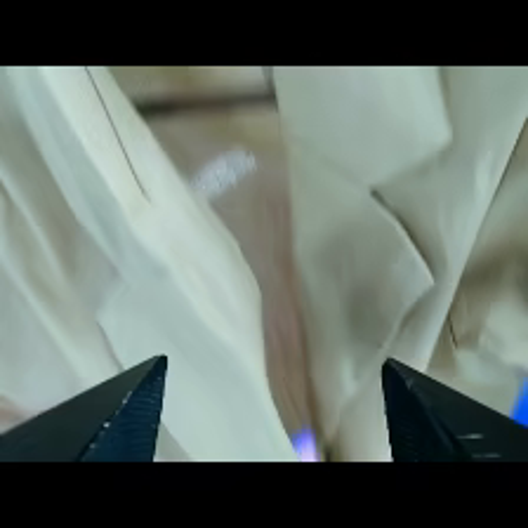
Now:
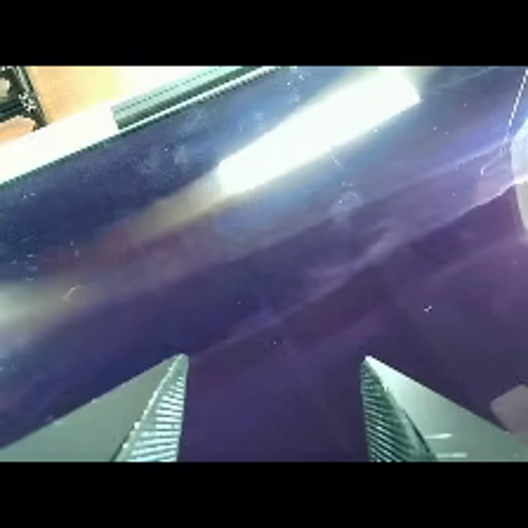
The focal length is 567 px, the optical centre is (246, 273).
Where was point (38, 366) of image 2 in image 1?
out of view
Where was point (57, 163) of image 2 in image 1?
out of view
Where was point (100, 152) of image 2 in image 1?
out of view
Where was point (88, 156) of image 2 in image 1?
out of view
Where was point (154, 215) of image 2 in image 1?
out of view
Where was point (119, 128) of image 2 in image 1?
out of view
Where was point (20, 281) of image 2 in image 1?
out of view
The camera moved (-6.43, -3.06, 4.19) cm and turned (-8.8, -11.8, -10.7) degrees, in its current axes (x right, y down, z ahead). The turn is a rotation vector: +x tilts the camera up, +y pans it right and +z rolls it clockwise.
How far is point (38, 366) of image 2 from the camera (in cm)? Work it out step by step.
In image 1: out of view, so can't triangulate
Depth by eye ≈ 70.3 cm
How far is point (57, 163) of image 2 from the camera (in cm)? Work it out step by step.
In image 1: out of view, so can't triangulate
Depth by eye ≈ 89.1 cm
